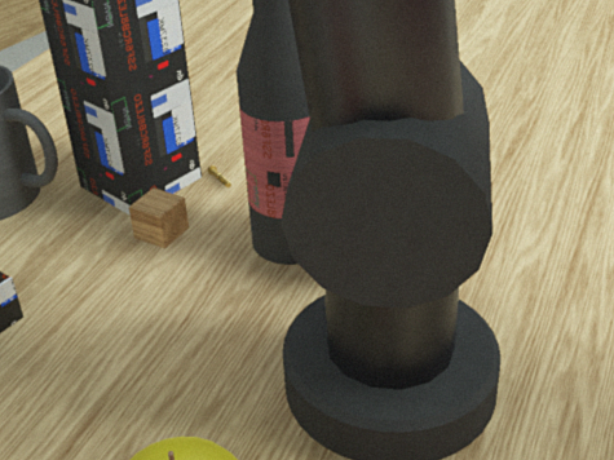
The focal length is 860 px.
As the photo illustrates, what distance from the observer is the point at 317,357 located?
0.484 metres

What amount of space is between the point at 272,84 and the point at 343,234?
0.566ft

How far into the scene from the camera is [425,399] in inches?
17.91

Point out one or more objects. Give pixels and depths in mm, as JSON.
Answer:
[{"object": "cube", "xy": [159, 217], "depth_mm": 614}, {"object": "box", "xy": [118, 53], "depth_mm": 597}]

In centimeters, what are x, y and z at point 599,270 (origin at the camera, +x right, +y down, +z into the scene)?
(19.7, 2.7, 59.1)

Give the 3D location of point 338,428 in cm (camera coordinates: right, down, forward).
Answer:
(1.6, 10.4, 45.5)

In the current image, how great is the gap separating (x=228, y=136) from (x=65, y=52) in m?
0.187

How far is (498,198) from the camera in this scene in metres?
0.668

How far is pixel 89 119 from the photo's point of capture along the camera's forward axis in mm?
641

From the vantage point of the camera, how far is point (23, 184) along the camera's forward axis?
672 mm

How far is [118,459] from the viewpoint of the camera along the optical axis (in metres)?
0.474

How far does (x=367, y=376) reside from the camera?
0.460 m

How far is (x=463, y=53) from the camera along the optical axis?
0.886m
